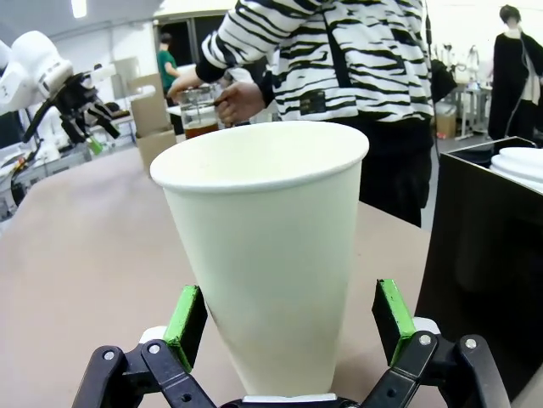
(1) What's the range from the camera to point (425, 390) in m? Digits only.
Solution: 0.166
(2) What is the distance between the camera and point (81, 371) in m? Digits only.
Solution: 0.203
(3) How far off is point (425, 390) from point (454, 291) in m? Digits only.
Solution: 0.070
(4) Kindly provide the distance between point (87, 261) and point (81, 371). In m, please. Digits only.
Solution: 0.193
(5) Tell me how far into the scene point (126, 337) sits, measured from the camera. In m, please. Digits only.
Solution: 0.240
(6) Compared with point (87, 261), is point (454, 291) farther from the camera?
Solution: No
(7) Is point (440, 74) further back in the scene than point (461, 330)?
Solution: Yes
